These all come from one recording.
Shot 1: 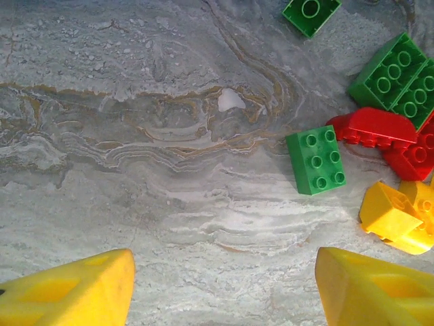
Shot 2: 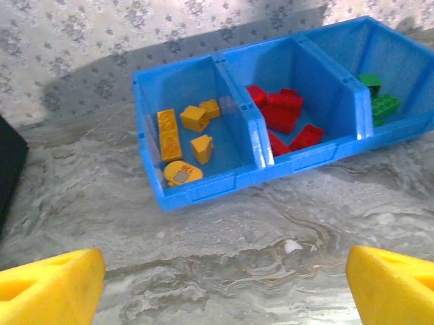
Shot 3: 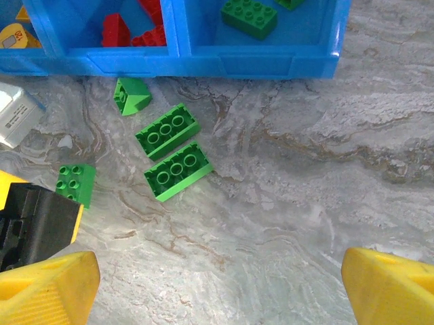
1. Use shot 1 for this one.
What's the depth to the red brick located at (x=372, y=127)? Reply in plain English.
The red brick located at (x=372, y=127) appears at a camera distance of 196 millimetres.
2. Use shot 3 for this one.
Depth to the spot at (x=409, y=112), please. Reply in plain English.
The spot at (x=409, y=112) lies at roughly 263 millimetres from the camera.
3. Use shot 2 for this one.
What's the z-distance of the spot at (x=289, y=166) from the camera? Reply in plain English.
Looking through the camera, the spot at (x=289, y=166) is about 374 millimetres away.
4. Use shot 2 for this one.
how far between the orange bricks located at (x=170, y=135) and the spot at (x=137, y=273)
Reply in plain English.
Measured in 3D, the distance from the orange bricks located at (x=170, y=135) to the spot at (x=137, y=273) is 233 millimetres.
